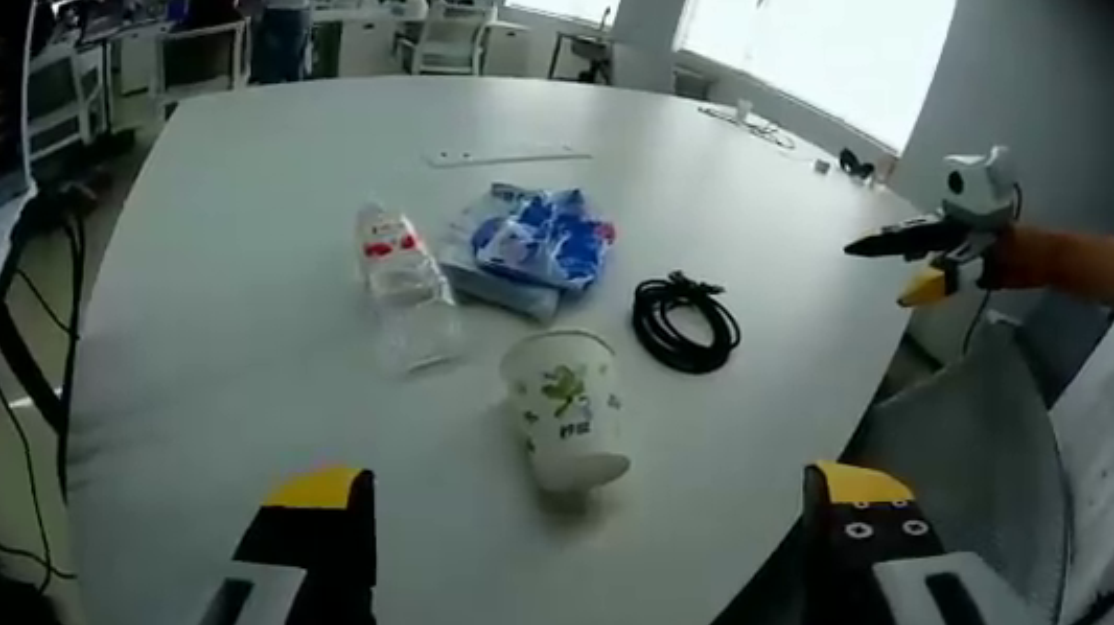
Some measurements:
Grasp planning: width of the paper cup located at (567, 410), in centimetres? 6.2
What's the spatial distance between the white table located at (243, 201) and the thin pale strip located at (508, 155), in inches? 15.5
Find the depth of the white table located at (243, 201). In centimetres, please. 38.3
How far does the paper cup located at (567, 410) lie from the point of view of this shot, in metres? 0.228
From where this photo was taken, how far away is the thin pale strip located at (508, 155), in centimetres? 65.0
